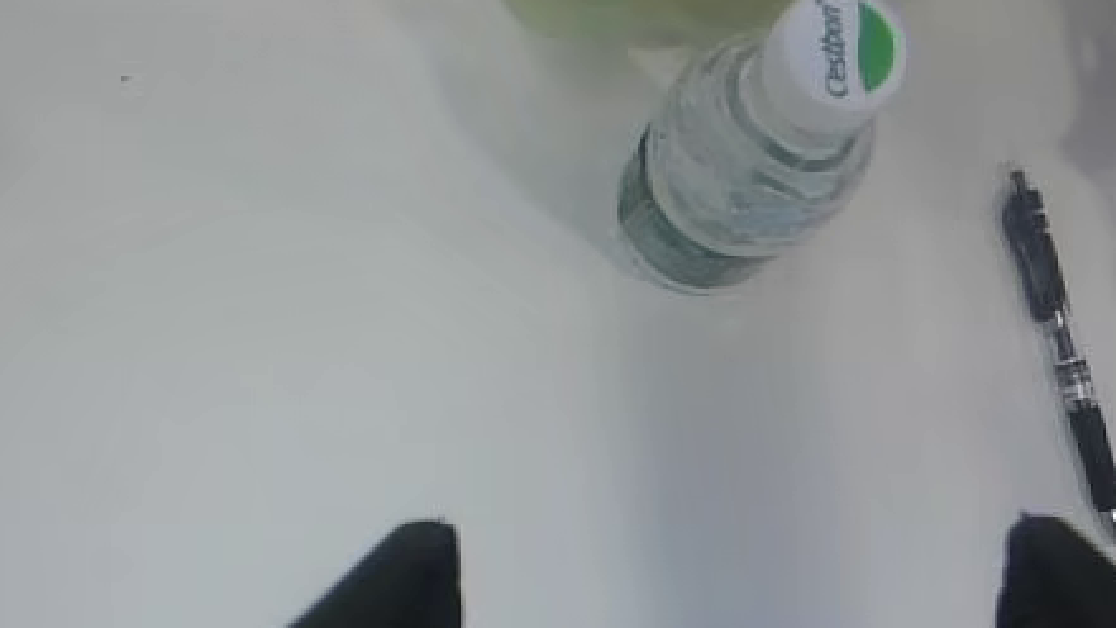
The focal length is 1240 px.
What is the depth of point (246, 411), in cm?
41.0
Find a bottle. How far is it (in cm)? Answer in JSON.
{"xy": [755, 150], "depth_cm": 31.4}
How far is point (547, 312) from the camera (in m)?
0.437
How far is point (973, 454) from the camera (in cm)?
46.3
